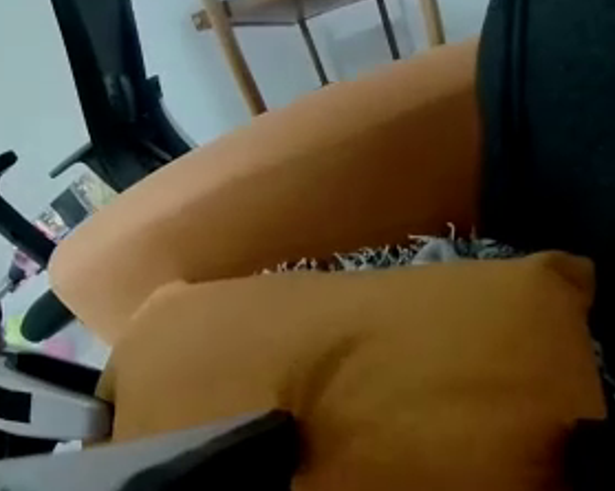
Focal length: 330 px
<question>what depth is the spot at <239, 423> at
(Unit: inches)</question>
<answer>3.2 in</answer>
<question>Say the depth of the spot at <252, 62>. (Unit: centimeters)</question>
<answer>97.9 cm</answer>
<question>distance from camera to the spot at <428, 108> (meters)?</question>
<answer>0.228 m</answer>
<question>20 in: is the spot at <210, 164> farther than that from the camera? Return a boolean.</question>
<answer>false</answer>
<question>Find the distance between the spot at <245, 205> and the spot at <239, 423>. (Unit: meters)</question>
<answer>0.226 m</answer>
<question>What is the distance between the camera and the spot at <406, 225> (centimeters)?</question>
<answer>27.4 cm</answer>
